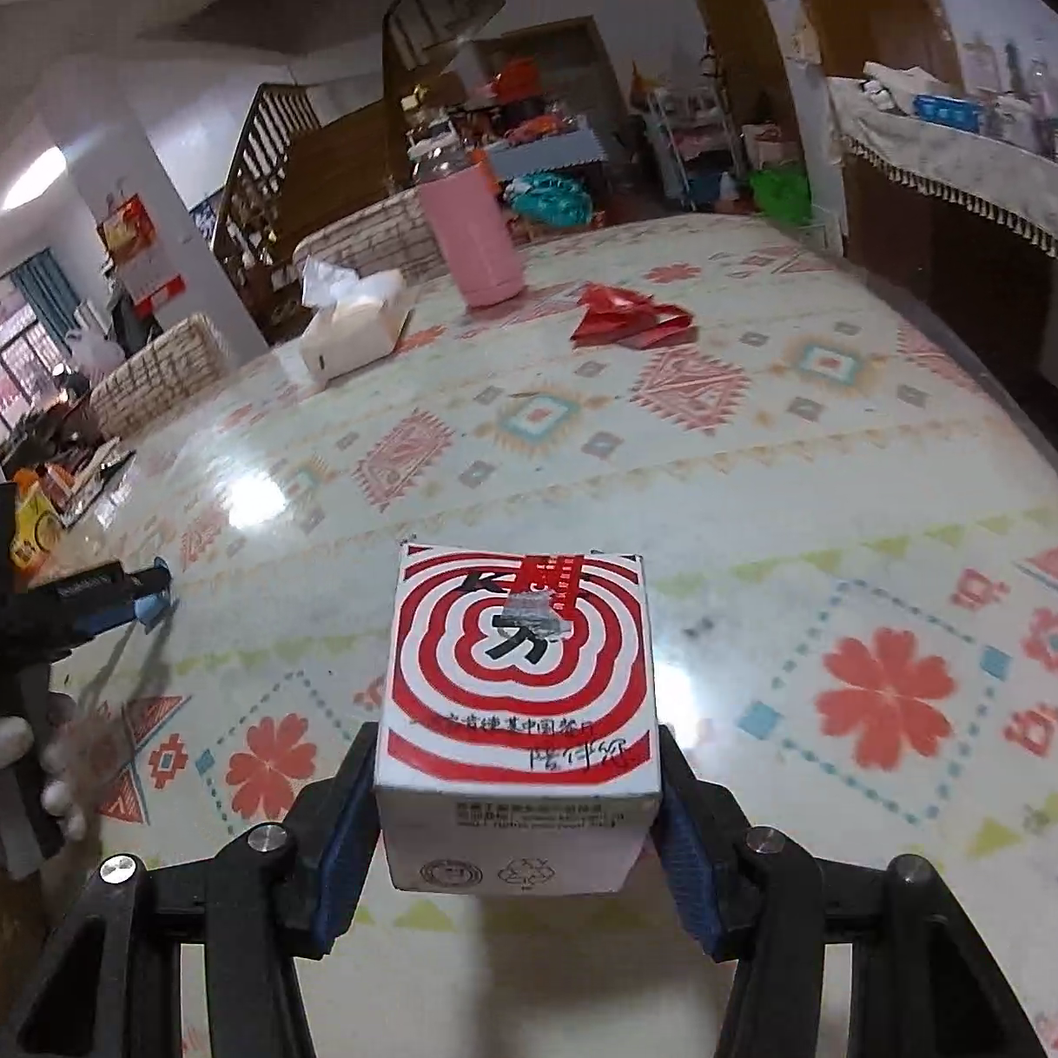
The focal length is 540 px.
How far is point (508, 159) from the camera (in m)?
2.079
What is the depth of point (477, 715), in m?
0.097
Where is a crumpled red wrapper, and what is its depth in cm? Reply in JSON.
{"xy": [631, 318], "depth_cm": 33.5}
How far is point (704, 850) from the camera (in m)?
0.074
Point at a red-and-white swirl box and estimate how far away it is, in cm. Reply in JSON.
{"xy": [519, 683], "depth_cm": 10.0}
